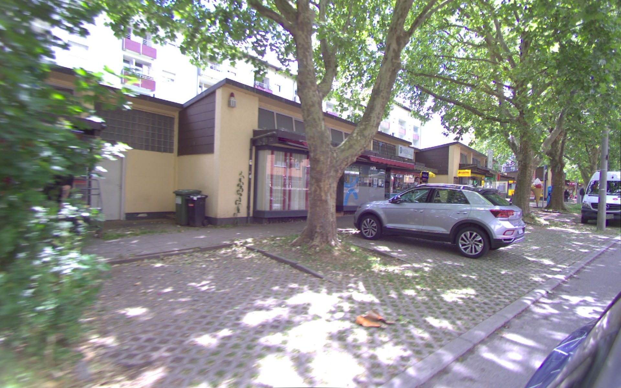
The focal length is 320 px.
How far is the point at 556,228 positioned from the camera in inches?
499

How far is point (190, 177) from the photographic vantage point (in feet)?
35.3

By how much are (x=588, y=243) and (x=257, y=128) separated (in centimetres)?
1049

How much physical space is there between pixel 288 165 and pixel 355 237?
3.56m

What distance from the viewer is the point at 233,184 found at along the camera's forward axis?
32.8 feet

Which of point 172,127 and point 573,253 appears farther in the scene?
point 172,127

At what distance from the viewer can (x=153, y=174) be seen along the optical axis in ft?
35.7

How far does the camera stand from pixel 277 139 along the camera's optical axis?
9.87 meters

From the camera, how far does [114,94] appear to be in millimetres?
3727

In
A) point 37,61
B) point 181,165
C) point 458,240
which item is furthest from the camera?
point 181,165

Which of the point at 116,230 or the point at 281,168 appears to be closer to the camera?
the point at 116,230

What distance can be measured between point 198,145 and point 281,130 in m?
2.83

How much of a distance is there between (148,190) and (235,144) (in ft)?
11.3

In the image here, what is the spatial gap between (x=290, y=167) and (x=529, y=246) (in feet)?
23.9

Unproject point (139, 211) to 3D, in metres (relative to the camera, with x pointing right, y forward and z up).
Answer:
(-5.48, 10.56, -0.67)

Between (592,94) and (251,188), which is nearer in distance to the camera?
(592,94)

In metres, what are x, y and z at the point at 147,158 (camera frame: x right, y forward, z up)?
(-5.32, 10.72, 1.00)

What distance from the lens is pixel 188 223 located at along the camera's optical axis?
9.83 metres

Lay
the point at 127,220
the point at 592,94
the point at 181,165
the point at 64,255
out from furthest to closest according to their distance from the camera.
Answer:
the point at 181,165
the point at 127,220
the point at 592,94
the point at 64,255

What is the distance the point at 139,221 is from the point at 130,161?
1.94m

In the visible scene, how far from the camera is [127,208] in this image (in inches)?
404

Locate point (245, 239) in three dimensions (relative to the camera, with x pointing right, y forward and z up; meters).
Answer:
(-1.38, 7.28, -1.07)

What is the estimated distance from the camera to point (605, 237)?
1047cm
